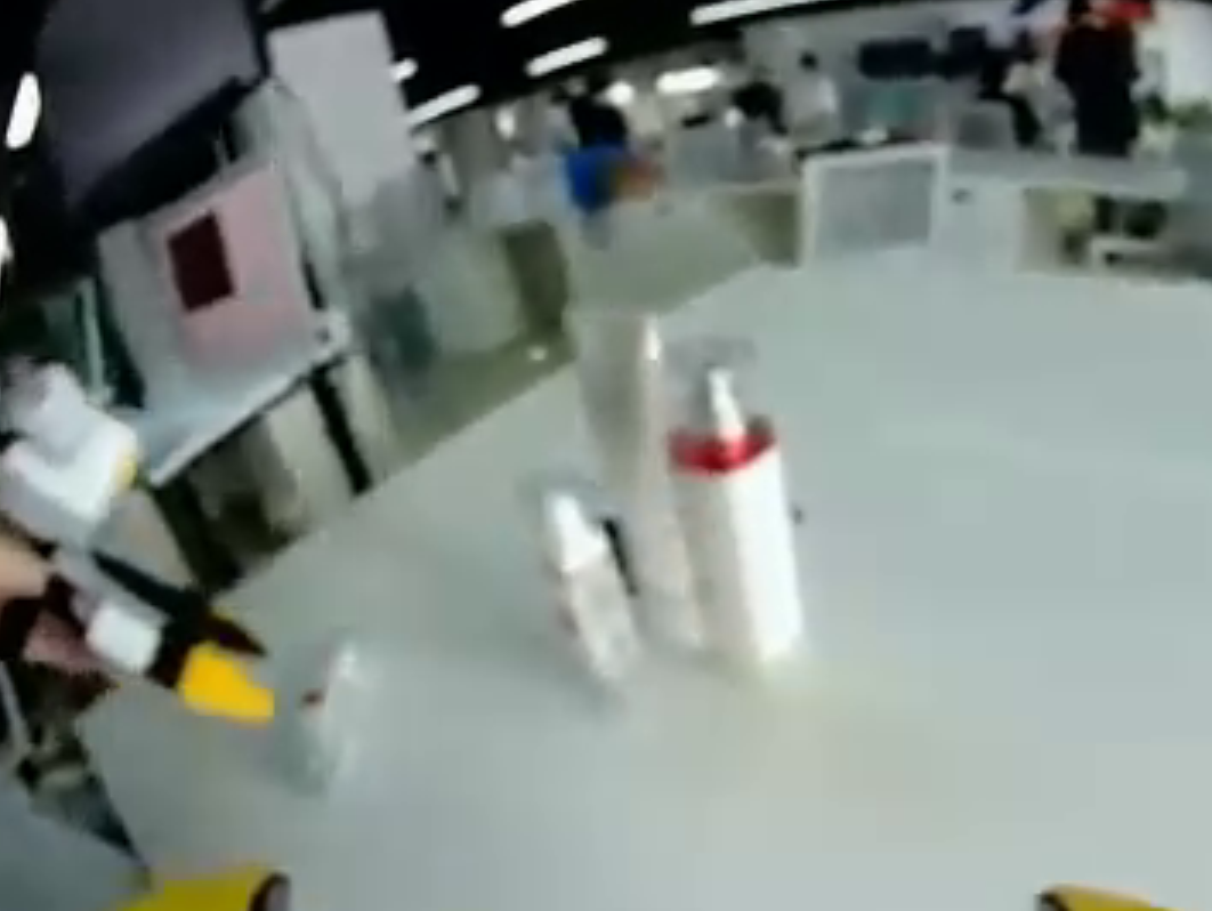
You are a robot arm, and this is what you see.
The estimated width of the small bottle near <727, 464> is 2.0 inches.
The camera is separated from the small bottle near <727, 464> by 11.9 inches.
